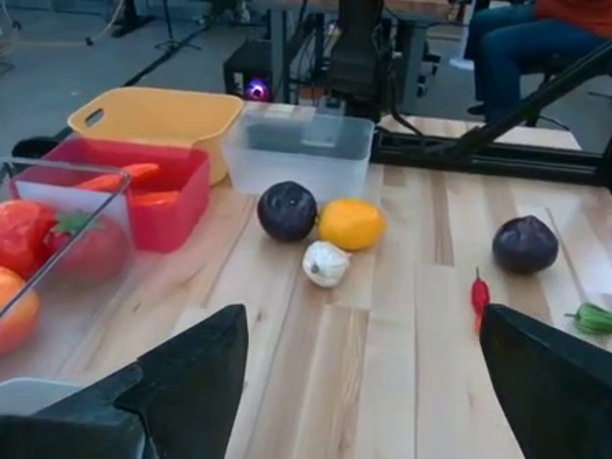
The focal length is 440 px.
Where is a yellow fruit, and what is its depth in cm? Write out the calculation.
Position in the image: (351, 227)
Edge pixels: (323, 211), (380, 237)
Size in pixels = √((380 - 323)² + (237 - 211)²) = 63 px
True size ≈ 6.9 cm
Depth = focal length · true size / size in pixels = 440 · 6.9 / 63 = 48.2 cm
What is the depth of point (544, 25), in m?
1.823
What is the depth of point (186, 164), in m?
0.535
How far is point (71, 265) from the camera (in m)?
0.406
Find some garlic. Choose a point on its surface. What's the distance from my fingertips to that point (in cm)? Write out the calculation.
Where the fingertips would meet: pixel (365, 328), depth ≈ 11.0 cm
Garlic: pixel (324, 264), depth ≈ 43.4 cm
Ahead = object depth - fingertip depth = 43.4 - 11.0 = 32.4 cm
Right of the fingertips ≈ -1.0 cm
Down from the fingertips ≈ -0.6 cm
Straight-line distance = √(ahead² + right² + down²) = √(32.4² + (-1.0)² + (-0.6)²) = 32.4 cm
